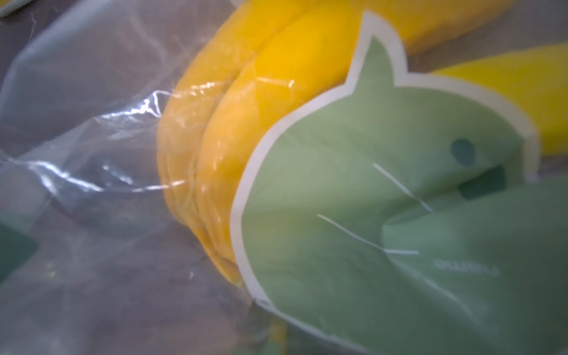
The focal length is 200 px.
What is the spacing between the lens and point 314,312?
0.264 feet

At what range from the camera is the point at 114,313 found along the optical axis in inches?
5.01

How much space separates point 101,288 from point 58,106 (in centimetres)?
16.1

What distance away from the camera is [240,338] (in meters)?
0.103

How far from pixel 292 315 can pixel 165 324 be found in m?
0.083

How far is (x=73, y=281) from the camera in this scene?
14.0 cm

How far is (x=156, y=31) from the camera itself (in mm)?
163

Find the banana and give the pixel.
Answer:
(246, 107)

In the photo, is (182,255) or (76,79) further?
(76,79)

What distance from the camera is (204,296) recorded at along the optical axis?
0.113 m

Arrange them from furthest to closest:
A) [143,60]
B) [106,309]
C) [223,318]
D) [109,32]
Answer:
1. [109,32]
2. [143,60]
3. [106,309]
4. [223,318]

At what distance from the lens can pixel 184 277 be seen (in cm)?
11.9

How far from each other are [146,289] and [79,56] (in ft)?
0.694

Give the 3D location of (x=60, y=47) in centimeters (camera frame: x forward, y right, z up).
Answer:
(20.0, -21.9, 12.4)

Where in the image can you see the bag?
(369, 216)

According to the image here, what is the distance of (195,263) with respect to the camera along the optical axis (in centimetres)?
11.8

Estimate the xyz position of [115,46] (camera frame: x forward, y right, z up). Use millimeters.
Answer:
(175, -142, 108)

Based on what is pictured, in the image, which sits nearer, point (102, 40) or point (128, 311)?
point (128, 311)

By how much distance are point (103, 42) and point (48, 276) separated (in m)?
0.186
